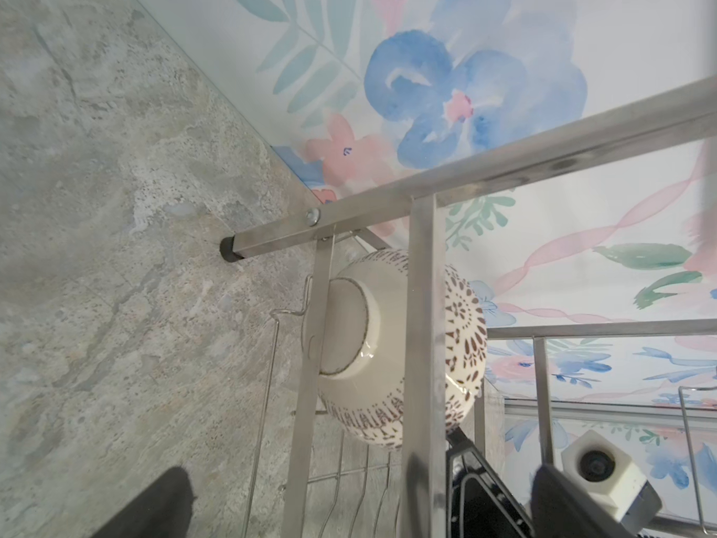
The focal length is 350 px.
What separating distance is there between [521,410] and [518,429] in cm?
4.6

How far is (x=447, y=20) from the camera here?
0.21 metres

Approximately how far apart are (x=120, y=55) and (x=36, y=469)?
19.4 centimetres

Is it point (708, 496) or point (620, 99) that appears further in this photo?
point (708, 496)

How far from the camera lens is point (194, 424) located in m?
0.20

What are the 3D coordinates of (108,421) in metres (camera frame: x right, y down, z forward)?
(-0.121, 0.069, 0.170)

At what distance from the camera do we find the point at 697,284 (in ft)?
1.24

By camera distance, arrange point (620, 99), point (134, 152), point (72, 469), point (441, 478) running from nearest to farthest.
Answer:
point (441, 478), point (72, 469), point (134, 152), point (620, 99)

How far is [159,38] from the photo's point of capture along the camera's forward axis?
8.54 inches

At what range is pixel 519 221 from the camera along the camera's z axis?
34.3 cm

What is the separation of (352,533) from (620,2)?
401mm

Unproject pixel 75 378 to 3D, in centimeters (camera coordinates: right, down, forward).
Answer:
(-12.9, 4.7, 16.1)

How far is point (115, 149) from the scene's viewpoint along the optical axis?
18.9cm

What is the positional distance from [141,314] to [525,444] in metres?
0.91

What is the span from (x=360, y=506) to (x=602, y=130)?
0.33 metres

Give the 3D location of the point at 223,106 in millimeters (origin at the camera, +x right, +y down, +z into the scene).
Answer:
(-94, -105, 251)

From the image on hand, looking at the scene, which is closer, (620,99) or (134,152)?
(134,152)

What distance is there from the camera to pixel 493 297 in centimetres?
47.3

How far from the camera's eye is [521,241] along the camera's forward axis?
14.42 inches

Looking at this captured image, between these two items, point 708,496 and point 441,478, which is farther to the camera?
point 708,496

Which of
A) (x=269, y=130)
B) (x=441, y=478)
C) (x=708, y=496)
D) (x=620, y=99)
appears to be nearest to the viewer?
(x=441, y=478)

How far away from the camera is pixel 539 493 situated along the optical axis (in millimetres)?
89

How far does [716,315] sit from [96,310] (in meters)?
0.62
